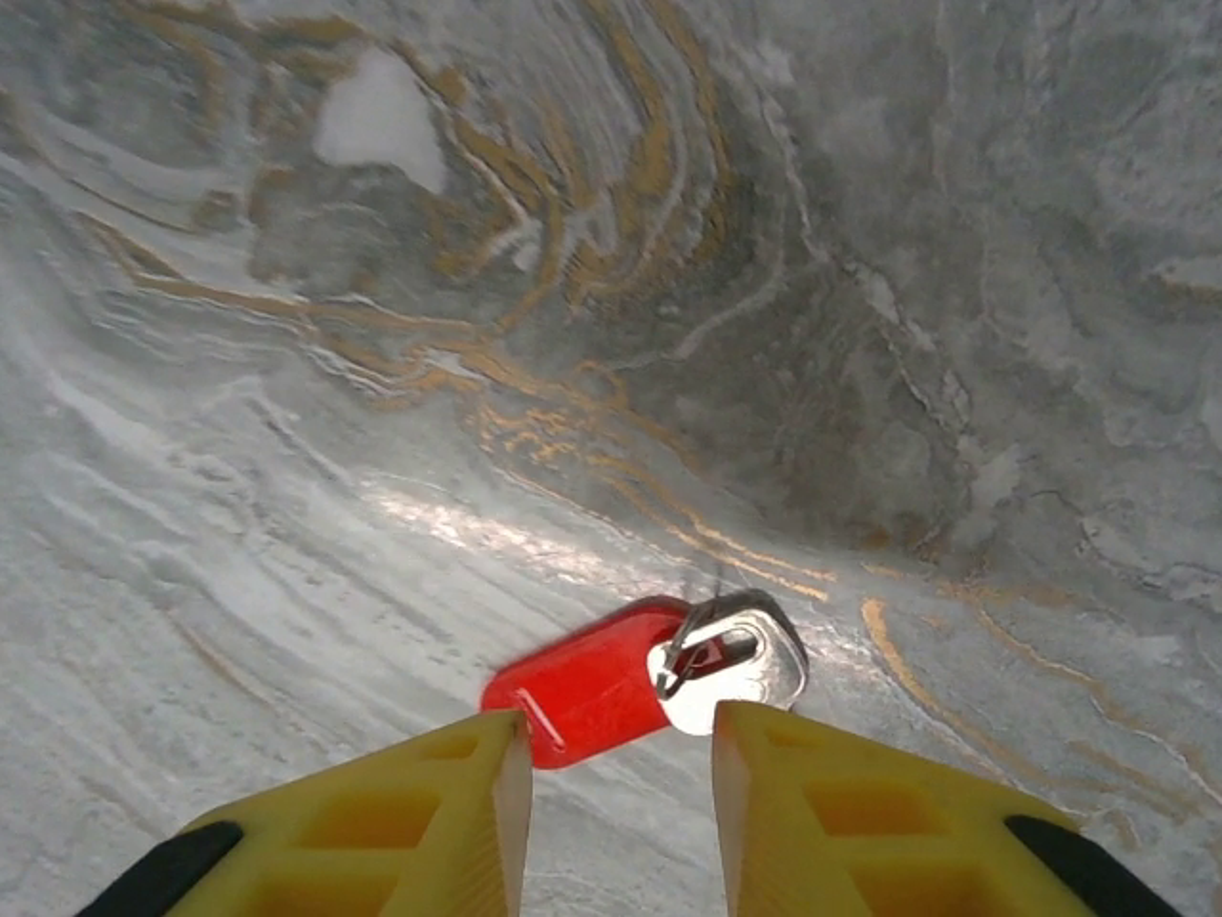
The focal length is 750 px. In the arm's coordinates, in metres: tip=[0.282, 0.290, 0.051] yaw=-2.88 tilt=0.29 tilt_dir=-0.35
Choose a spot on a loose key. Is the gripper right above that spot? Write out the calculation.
Loose key: pixel (585, 688)
Spot straight below the gripper: (668, 617)
Gap right in the image ≈ -0.014 m
Gap up in the image ≈ -0.015 m
Image right, in the arm's axes = (cos(yaw), sin(yaw)) = (cos(-2.88), sin(-2.88)) = (-0.966, -0.259)
Image up, in the arm's axes = (-sin(yaw), cos(yaw)) = (0.259, -0.966)
Move = gap right · image right + gap up · image up = -0.014 · (-0.966, -0.259) + (-0.015) · (0.259, -0.966) = (0.010, 0.018) m
New position = tip + move = (0.282, 0.290) + (0.010, 0.018) = (0.292, 0.308) m
Length of the move = √(0.010² + 0.018²) = 0.021 m
Lined up (within 0.02 m)? 0.021 ≥ 0.02, so no
